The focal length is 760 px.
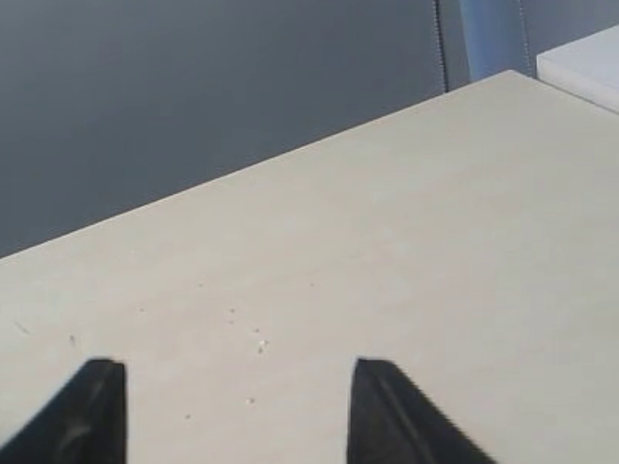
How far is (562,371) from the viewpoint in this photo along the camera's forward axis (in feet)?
1.300

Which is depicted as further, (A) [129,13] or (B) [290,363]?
(A) [129,13]

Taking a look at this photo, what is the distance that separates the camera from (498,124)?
0.644 m

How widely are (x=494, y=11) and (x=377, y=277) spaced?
24.98 inches

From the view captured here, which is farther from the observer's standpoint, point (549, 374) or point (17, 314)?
point (17, 314)

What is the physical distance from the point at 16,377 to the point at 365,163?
32.2cm

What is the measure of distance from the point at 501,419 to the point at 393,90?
0.708 meters

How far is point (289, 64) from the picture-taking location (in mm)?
961

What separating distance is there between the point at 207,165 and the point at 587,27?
538 mm

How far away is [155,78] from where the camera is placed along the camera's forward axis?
901mm

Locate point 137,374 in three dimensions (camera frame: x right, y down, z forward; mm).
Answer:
(-108, 90, 476)

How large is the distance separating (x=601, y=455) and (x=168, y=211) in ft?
1.364

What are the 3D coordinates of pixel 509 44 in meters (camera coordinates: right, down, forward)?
(0.264, -0.250, 1.040)

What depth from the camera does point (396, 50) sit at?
1007 millimetres

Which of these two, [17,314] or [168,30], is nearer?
[17,314]

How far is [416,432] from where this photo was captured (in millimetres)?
95

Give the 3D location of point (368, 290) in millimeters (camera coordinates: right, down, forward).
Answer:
(37, 37, 490)

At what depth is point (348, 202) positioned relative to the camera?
1.955 feet

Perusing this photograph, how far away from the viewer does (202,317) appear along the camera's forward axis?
51.2 cm

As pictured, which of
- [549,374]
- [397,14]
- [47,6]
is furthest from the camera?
[397,14]

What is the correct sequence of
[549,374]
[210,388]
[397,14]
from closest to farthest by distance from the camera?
[549,374] < [210,388] < [397,14]

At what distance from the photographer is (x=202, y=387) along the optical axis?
1.479ft

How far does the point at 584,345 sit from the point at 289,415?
15.6cm
